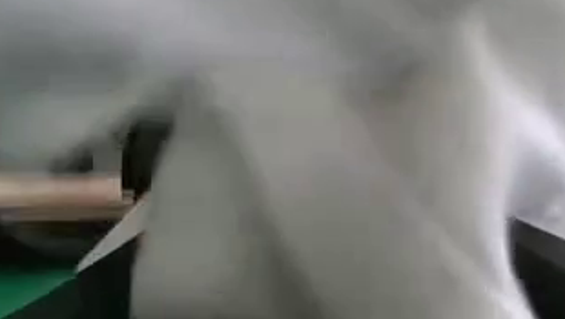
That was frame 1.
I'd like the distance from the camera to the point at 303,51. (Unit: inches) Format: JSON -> {"value_in": 3.3}
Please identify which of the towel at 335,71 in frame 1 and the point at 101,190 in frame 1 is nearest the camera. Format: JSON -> {"value": "towel at 335,71 in frame 1"}
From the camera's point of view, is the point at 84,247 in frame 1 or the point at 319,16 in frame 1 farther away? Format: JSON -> {"value": "point at 84,247 in frame 1"}
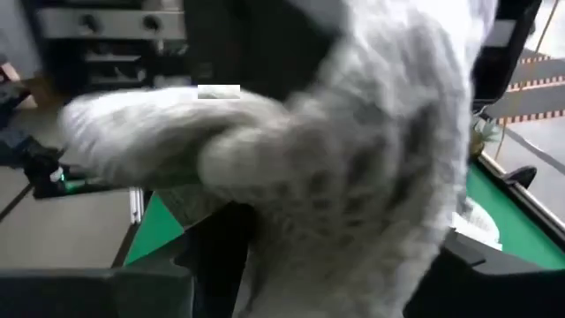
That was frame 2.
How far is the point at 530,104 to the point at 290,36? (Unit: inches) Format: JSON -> {"value_in": 127.3}
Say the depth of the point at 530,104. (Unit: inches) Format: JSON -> {"value_in": 97.0}
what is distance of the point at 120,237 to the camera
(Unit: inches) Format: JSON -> {"value_in": 22.2}
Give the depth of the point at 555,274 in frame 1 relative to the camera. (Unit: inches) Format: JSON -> {"value_in": 3.5}
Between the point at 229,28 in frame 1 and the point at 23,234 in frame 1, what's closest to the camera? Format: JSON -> {"value": "point at 229,28 in frame 1"}
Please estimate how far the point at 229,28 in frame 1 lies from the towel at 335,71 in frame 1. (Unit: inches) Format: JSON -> {"value_in": 0.7}
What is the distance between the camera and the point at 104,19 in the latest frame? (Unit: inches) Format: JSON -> {"value_in": 4.5}
